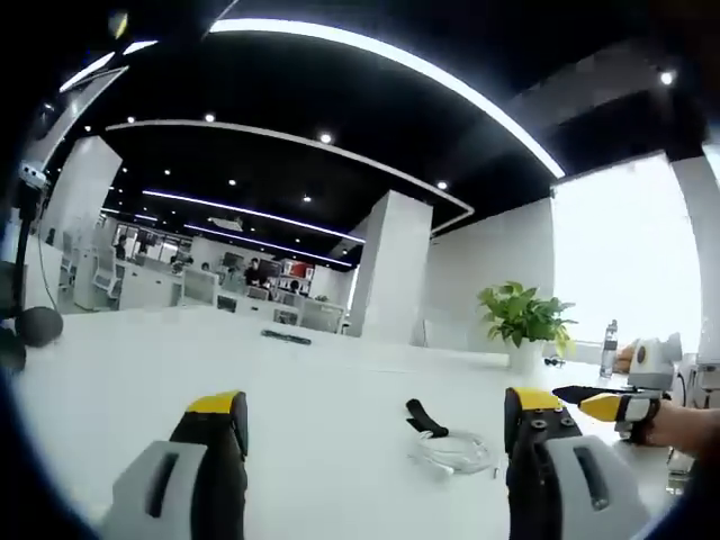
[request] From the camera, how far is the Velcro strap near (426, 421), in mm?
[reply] 249mm
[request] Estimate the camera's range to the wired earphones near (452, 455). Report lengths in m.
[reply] 0.178m
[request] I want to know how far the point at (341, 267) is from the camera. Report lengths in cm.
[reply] 569.9cm
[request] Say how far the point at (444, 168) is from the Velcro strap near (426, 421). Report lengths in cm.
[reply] 298.5cm
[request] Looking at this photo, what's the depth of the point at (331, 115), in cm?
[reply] 208.0cm
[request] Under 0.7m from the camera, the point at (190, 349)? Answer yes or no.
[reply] yes
